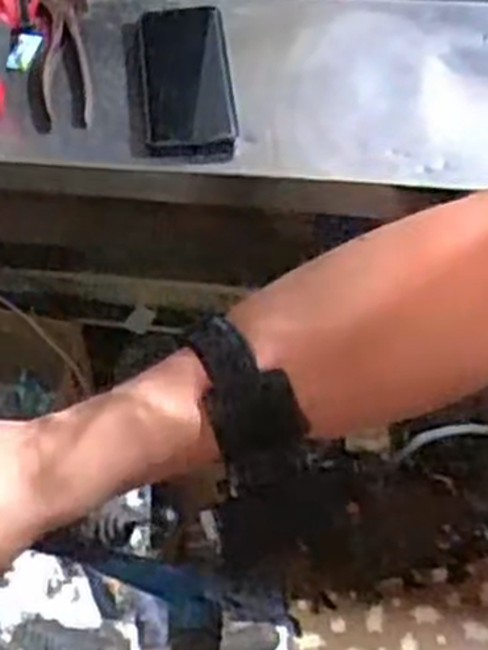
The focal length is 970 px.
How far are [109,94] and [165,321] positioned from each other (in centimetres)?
57.5

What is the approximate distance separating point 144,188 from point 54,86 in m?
0.13

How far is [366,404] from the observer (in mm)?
445

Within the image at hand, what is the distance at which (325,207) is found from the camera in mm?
810

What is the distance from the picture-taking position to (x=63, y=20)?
2.843 feet

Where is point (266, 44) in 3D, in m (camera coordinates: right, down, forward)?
(0.021, -0.246, 0.839)

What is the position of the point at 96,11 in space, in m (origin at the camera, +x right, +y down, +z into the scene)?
(-0.136, -0.292, 0.873)

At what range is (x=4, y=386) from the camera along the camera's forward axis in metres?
1.28

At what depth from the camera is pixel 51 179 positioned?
81.8cm

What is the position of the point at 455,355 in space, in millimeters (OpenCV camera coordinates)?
(87, 11, 427)

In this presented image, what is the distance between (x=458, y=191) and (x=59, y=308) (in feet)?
2.32

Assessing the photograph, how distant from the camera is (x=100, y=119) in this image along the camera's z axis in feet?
2.68

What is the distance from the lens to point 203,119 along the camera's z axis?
2.637ft

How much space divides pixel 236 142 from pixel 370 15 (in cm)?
18.0

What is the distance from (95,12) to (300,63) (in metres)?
0.20

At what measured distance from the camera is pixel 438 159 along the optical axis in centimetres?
79.6

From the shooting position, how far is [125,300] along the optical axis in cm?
135.2

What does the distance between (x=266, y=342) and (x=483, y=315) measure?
0.297 feet
